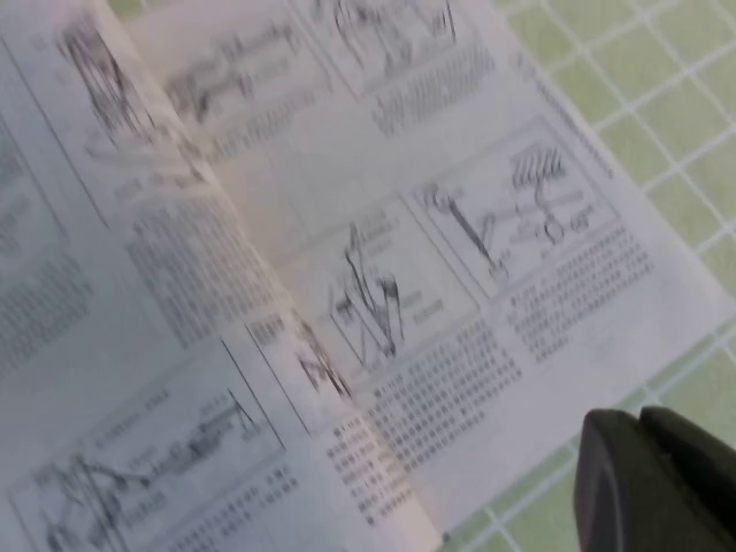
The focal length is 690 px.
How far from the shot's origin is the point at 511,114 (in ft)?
1.202

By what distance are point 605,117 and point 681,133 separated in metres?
0.047

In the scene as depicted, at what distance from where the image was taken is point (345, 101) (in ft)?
1.149

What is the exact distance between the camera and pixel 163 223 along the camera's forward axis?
0.866ft

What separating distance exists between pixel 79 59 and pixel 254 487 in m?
0.181

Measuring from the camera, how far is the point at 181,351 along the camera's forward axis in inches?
9.98

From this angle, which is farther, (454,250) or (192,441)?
(454,250)

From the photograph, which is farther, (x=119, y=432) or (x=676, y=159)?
(x=676, y=159)

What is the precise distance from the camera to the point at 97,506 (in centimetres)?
25.5

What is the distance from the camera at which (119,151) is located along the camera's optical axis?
0.889 feet

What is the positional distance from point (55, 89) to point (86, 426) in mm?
132

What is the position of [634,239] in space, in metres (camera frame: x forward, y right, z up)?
(0.354, 0.137, 0.023)

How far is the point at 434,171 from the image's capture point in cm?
34.6

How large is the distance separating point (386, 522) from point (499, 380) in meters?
0.097

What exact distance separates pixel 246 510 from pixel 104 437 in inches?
2.37

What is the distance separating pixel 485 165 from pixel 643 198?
0.091 metres

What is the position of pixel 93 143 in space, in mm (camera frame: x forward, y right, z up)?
(271, -105, 55)

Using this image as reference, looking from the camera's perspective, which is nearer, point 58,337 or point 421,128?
point 58,337

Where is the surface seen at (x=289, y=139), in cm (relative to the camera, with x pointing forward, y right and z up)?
(33.7, -3.6, 7.1)

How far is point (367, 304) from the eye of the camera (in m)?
0.317

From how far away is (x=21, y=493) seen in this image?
0.854ft
